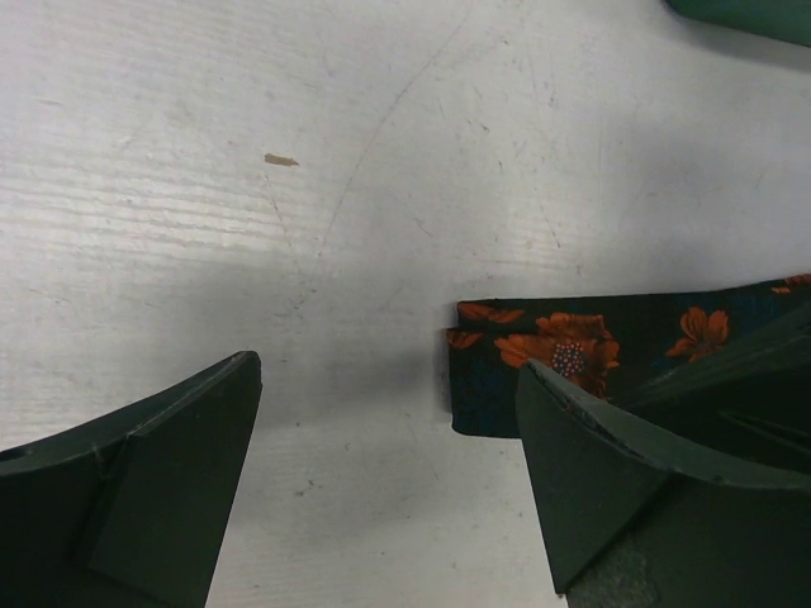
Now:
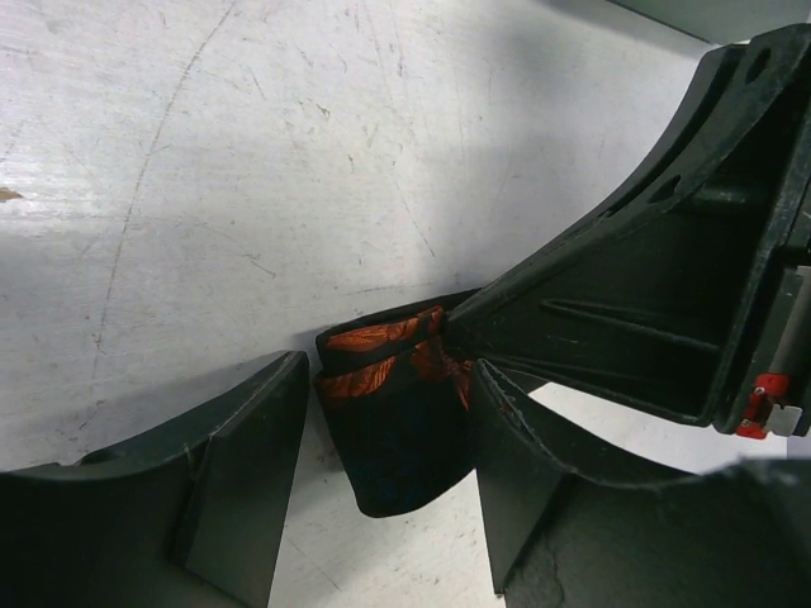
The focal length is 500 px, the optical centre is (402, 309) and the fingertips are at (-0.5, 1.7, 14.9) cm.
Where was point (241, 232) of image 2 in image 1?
[414, 204]
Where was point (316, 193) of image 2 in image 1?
[470, 184]
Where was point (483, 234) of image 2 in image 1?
[610, 238]
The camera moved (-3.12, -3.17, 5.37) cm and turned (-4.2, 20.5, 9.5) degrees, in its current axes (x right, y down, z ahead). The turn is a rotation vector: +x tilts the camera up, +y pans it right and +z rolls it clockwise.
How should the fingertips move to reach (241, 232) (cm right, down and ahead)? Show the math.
Match in image 1: (414, 204)
Lens distortion: small
With the camera's turn undone = (414, 204) rotated by (4.2, -20.5, -9.5) degrees = (205, 172)
Parallax in y = 172 − 232 = -60 px
Pixels from centre = 172 − 309 = -137 px
Depth = (focal length × move down − pixels from centre × move ahead) ÷ parallax = (500 × (-3.17) − (-137) × 5.37) ÷ (-60) = (-1585 − (-735.69)) ÷ (-60) = -849.31 ÷ (-60) = 14.2 cm
Right of the camera = (x − centre x) × depth ÷ focal length = (241 − 402) × 14.2 ÷ 500 = -4.6 cm
Down from the camera = (y − centre y) × depth ÷ focal length = (232 − 309) × 14.2 ÷ 500 = -2.2 cm
Offset = (right, down, depth) − fingertips = (-4.6, -2.2, 14.2) − (-0.5, 1.7, 14.9) = (-4.1, -3.9, -0.7) cm
Is that point where the fingertips would close? no
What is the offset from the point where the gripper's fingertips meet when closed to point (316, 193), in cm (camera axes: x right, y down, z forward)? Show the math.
Match in image 1: (470, 184)
Lens distortion: small
With the camera's turn undone = (470, 184) rotated by (4.2, -20.5, -9.5) degrees = (263, 146)
Parallax in x = 263 − 316 = -53 px
Pixels from centre = 263 − 402 = -139 px
Depth = (focal length × move right − pixels from centre × move ahead) ÷ parallax = (500 × (-3.12) − (-139) × 5.37) ÷ (-53) = (-1560 − (-746.43)) ÷ (-53) = -813.57 ÷ (-53) = 15.4 cm
Right of the camera = (x − centre x) × depth ÷ focal length = (316 − 402) × 15.4 ÷ 500 = -2.6 cm
Down from the camera = (y − centre y) × depth ÷ focal length = (193 − 309) × 15.4 ÷ 500 = -3.6 cm
Offset = (right, down, depth) − fingertips = (-2.6, -3.6, 15.4) − (-0.5, 1.7, 14.9) = (-2.1, -5.3, 0.5) cm
Is that point where the fingertips would close? no
